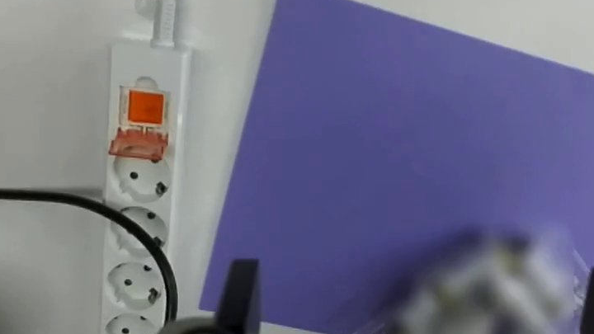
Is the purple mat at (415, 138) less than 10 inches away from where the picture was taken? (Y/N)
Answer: N
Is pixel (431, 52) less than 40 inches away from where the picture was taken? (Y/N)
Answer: Y
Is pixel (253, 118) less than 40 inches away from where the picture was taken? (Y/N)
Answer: Y
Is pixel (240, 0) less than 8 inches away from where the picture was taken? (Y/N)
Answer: N
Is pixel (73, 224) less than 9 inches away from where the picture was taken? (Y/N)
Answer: N
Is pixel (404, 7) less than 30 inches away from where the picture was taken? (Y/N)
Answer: Y
